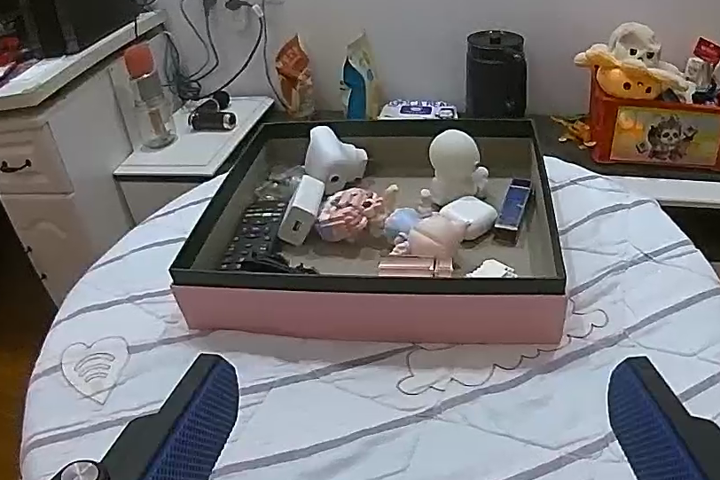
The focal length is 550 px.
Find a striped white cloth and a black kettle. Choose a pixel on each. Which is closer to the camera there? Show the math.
Striped white cloth: at (395, 464), depth ≈ 29.8 cm
Black kettle: at (495, 74), depth ≈ 116.8 cm
Compare the depths: 29.8 < 116.8
Answer: striped white cloth
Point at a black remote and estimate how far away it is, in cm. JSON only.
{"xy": [251, 233], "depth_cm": 46.3}
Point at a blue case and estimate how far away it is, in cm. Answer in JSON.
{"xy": [512, 204], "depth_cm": 47.7}
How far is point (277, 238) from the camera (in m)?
0.47
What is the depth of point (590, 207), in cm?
49.1
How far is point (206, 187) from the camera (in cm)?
55.9
